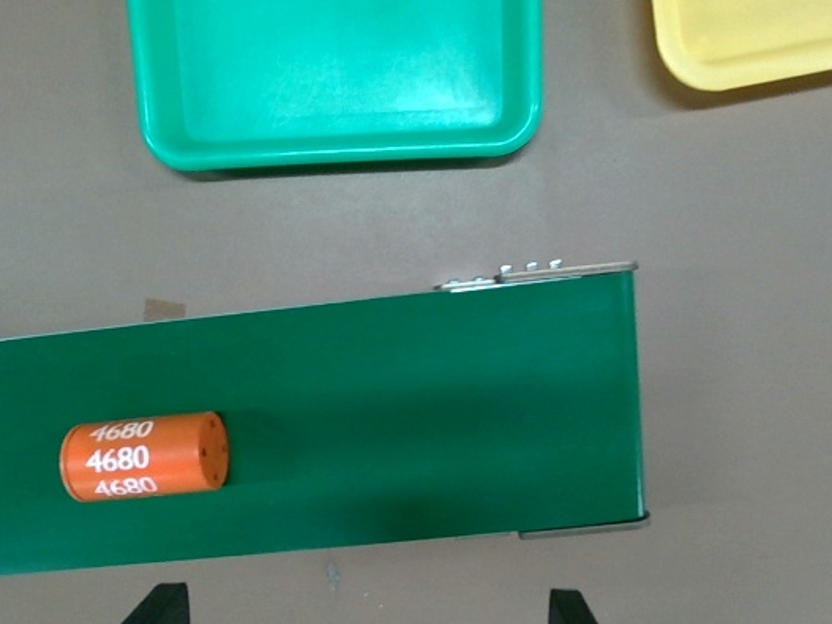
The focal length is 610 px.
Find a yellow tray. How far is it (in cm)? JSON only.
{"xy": [717, 43], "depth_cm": 38.4}
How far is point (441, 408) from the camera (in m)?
0.358
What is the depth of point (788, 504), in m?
0.432
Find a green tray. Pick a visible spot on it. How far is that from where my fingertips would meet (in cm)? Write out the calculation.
Where the fingertips would meet: at (374, 604), depth ~ 16.4 cm
Green tray: at (254, 82), depth ~ 39.8 cm
Ahead = object depth - fingertip depth = 39.8 - 16.4 = 23.4 cm
Right of the fingertips ~ -9.4 cm
Down from the fingertips ~ -25.5 cm
Distance = sqrt(ahead**2 + right**2 + down**2) = sqrt(23.4**2 + (-9.4)**2 + (-25.5)**2) = 35.9 cm
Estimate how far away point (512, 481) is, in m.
0.364
